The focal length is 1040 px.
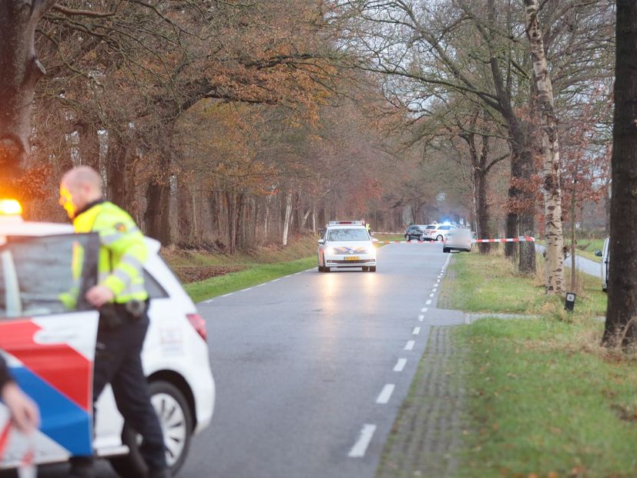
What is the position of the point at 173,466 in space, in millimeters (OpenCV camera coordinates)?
(-945, 1481, 6829)

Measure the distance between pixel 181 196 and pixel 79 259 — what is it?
37.7m

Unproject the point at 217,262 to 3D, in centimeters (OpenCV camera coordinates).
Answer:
(-418, 97, 4327)

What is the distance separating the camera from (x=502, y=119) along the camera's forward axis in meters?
37.8

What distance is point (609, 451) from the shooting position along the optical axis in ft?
23.5

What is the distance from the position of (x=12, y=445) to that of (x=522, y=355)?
7984 mm

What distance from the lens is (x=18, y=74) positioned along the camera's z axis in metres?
17.0

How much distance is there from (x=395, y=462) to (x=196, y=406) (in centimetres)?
153

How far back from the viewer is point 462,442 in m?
8.03

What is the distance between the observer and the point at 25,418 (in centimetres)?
373

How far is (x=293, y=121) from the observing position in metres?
31.1

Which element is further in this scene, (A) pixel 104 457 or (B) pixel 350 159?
(B) pixel 350 159

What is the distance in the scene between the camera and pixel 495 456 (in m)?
7.31

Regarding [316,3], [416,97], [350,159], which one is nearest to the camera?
[316,3]

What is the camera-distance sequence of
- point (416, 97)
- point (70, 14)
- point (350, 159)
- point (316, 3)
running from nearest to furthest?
point (70, 14) < point (316, 3) < point (416, 97) < point (350, 159)

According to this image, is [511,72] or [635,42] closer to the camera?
[635,42]

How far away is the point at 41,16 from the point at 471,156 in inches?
1641

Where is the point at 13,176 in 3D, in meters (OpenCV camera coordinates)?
(-4.97, -1.02, 17.13)

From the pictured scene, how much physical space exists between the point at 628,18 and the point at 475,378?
4.84 metres

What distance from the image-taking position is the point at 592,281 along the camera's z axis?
3625 cm

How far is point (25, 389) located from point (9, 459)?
41 centimetres

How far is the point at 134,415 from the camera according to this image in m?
6.00
